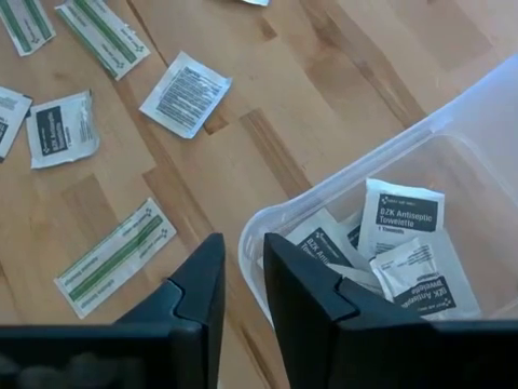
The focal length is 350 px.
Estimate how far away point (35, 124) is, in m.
0.27
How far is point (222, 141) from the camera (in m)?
0.26
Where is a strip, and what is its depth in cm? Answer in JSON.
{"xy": [108, 265], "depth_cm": 24.4}
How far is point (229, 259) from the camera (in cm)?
24.0
